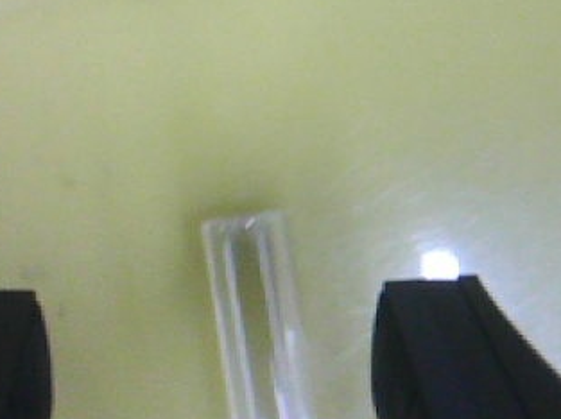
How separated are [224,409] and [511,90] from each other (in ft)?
0.314

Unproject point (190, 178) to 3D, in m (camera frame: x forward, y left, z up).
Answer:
(0.196, 0.020, 0.007)

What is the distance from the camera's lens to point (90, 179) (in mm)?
193

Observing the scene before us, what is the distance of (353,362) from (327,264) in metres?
0.022

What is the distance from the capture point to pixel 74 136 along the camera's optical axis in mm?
193

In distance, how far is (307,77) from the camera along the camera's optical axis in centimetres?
19.8

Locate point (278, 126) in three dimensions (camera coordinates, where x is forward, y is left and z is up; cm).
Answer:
(19.8, 0.0, 1.9)

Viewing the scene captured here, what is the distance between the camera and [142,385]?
195 millimetres

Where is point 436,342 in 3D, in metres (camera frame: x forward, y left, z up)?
(0.097, -0.016, -0.014)

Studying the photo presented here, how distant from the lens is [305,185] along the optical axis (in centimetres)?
19.9

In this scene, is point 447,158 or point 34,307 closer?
point 34,307

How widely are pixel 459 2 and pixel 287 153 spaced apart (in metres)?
0.052

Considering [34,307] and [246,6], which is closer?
[34,307]

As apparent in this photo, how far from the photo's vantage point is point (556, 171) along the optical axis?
0.205 m

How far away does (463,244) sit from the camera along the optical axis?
204 mm

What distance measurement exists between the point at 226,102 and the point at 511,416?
12.3 centimetres

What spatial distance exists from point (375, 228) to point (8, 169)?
8.2 centimetres

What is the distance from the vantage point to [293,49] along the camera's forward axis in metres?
0.197

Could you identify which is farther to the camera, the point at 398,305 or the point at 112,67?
the point at 112,67

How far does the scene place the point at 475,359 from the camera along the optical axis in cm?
9.5

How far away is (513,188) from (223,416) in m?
0.082
